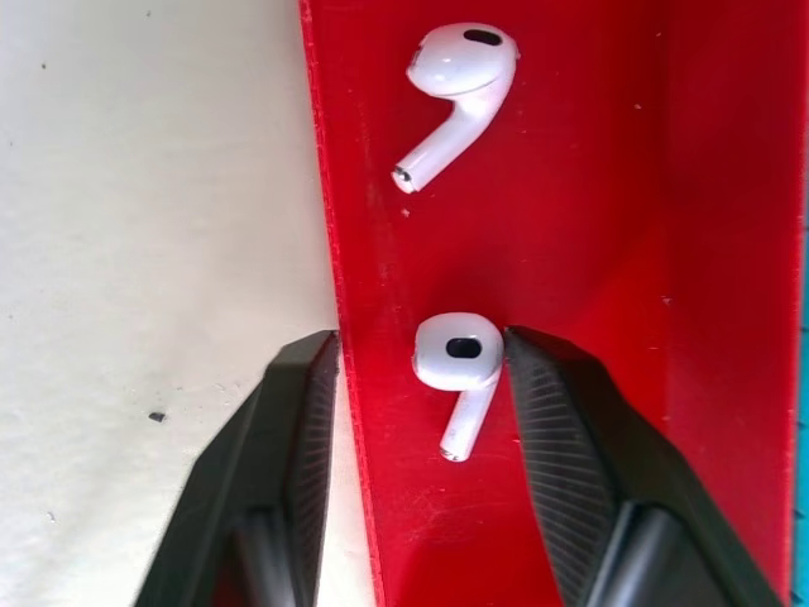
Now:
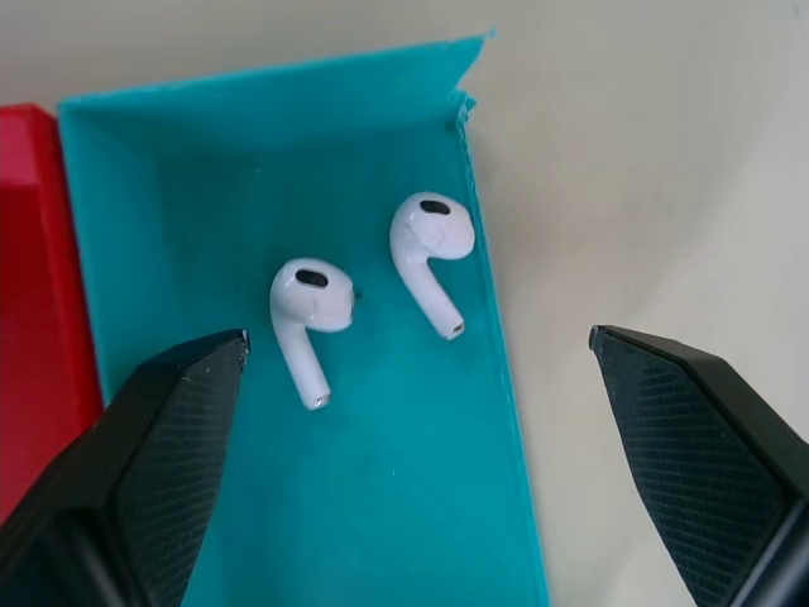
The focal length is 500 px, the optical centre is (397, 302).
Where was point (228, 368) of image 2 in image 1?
on the gripper
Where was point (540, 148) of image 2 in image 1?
out of view
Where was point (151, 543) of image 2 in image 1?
on the gripper
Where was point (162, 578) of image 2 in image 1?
on the gripper
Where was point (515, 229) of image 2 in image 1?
out of view
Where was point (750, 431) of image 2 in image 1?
on the gripper
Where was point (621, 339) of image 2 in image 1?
on the gripper
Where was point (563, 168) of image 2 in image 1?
out of view
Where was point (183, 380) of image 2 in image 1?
on the gripper
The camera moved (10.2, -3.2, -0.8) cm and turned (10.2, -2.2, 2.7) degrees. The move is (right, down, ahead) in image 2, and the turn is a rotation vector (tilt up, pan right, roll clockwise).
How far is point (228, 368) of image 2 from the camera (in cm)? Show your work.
Match in image 1: it moves with the camera, so can't triangulate
Depth by eye ≈ 8.9 cm
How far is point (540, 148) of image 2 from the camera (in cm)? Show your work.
Match in image 1: out of view, so can't triangulate
Depth by eye ≈ 13.8 cm
